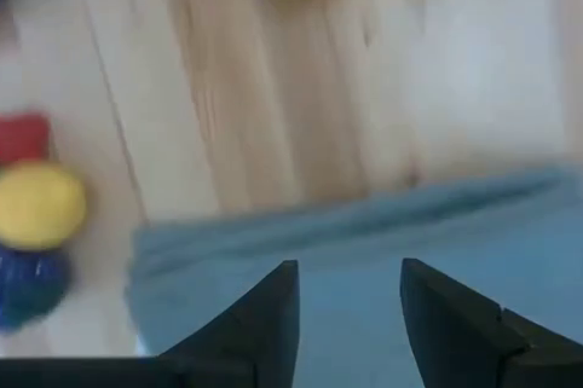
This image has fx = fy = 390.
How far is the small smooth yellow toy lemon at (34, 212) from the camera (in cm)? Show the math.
True size ≈ 4.5 cm
Opposite edges: (34, 162), (34, 249)
Apparent size = 249 - 162 = 87 px
Distance = focal length · true size / apparent size = 390 · 4.5 / 87 = 20.2 cm
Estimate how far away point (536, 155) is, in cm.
18.7
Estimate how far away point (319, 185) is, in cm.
20.4
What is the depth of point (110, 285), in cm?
23.2
